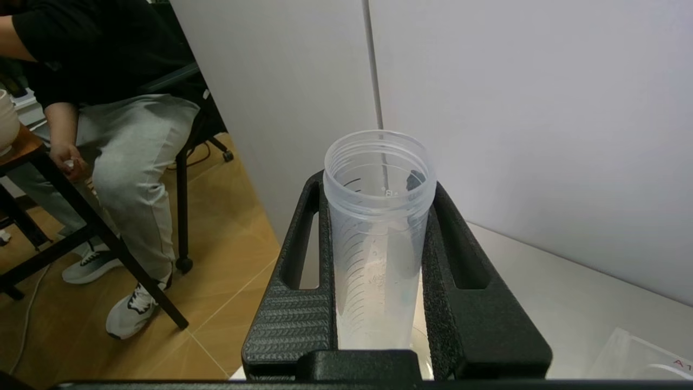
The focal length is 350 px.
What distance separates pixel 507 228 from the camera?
336mm

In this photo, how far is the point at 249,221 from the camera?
156.0 centimetres

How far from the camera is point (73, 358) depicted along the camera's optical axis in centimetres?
121.7

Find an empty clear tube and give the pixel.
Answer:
(378, 227)

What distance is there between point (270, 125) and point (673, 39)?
19.37 inches

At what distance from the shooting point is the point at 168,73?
3.679 feet

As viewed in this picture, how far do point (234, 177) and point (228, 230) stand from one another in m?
0.398

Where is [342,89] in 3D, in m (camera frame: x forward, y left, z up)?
(0.391, 0.000, 0.116)

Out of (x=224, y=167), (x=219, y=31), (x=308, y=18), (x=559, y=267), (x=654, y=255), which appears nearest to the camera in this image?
(x=654, y=255)

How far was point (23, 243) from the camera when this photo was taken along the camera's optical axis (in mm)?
1842

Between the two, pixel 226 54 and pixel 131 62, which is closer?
pixel 226 54

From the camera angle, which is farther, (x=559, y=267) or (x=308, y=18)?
(x=308, y=18)

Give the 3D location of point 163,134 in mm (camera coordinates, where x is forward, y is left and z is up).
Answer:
(1075, 554, 179)

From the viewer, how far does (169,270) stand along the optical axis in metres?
1.237

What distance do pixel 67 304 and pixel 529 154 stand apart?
70.06 inches

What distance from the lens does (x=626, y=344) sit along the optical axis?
22.4 cm

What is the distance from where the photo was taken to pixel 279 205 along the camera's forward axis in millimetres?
792

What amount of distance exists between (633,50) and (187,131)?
1.234 metres
